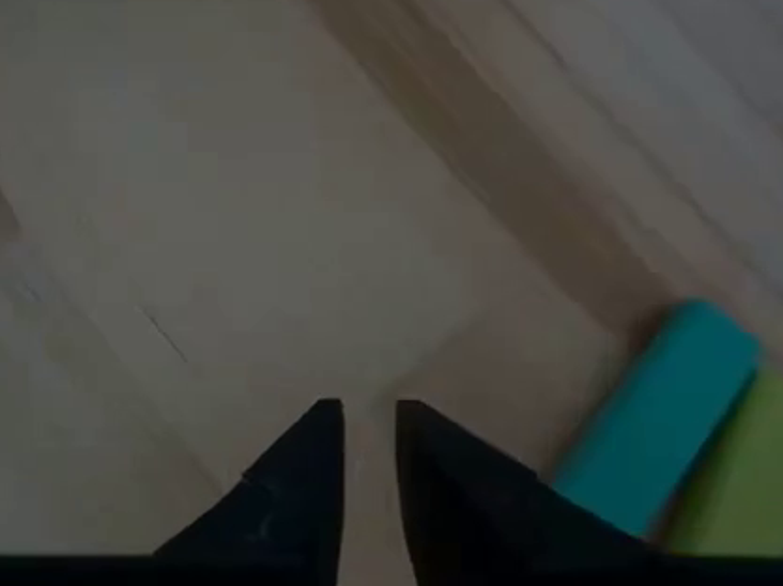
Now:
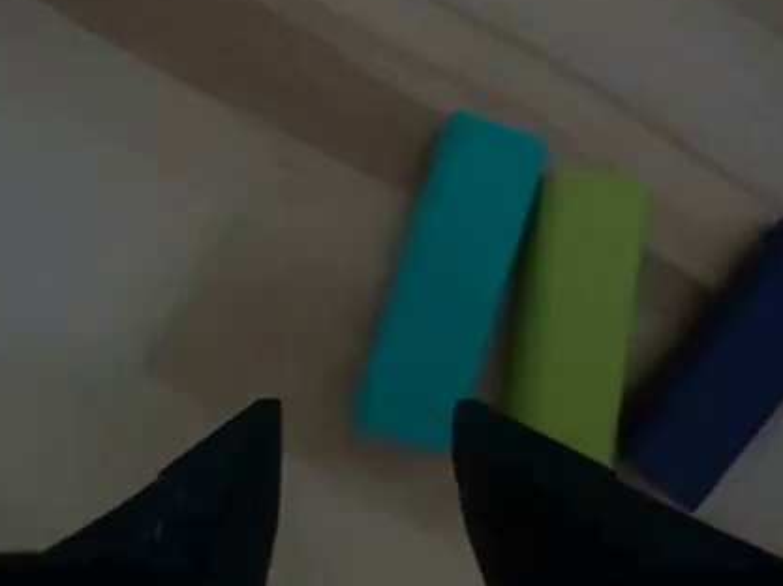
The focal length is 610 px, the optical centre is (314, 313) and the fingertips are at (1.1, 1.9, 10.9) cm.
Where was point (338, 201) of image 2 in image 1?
[565, 330]
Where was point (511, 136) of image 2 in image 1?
[737, 332]
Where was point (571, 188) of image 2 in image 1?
[778, 392]
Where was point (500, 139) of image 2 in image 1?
[727, 332]
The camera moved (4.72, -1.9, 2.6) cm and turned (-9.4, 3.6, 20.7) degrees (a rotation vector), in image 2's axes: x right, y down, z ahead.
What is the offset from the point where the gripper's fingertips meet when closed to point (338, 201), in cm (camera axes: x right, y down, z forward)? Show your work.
In image 1: (565, 330)
Lens distortion: small
Without the rotation = (565, 330) rotated by (9.4, -3.6, -20.7) degrees = (499, 149)
Disparity in x = 499 − 338 = 161 px
Pixels from centre = 499 − 314 = 185 px
Depth = (focal length × move right − pixels from centre × move ahead) / disparity = (610 × 4.72 − 185 × 2.6) / 161 = (2879.2 − 481) / 161 = 2398.2 / 161 = 14.9 cm
Right of the camera = (x − centre x) × depth / focal length = (338 − 314) × 14.9 / 610 = 0.6 cm
Down from the camera = (y − centre y) × depth / focal length = (201 − 313) × 14.9 / 610 = -2.7 cm
From the fingertips = (right, down, depth) − fingertips = (0.6, -2.7, 14.9) − (1.1, 1.9, 10.9) = (-0.5, -4.6, 4.0) cm
Would closing now pinch that exact spot? no
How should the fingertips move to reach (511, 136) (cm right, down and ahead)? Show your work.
In image 1: (737, 332)
Lens distortion: small
Without the rotation = (737, 332) rotated by (9.4, -3.6, -20.7) degrees = (656, 92)
Disparity in x = 656 − 511 = 145 px
Pixels from centre = 656 − 314 = 342 px
Depth = (focal length × move right − pixels from centre × move ahead) / disparity = (610 × 4.72 − 342 × 2.6) / 145 = (2879.2 − 889.2) / 145 = 1990 / 145 = 13.7 cm
Right of the camera = (x − centre x) × depth / focal length = (511 − 314) × 13.7 / 610 = 4.4 cm
Down from the camera = (y − centre y) × depth / focal length = (136 − 313) × 13.7 / 610 = -4.0 cm
From the fingertips = (right, down, depth) − fingertips = (4.4, -4.0, 13.7) − (1.1, 1.9, 10.9) = (3.3, -5.9, 2.8) cm
Would closing now pinch that exact spot? no
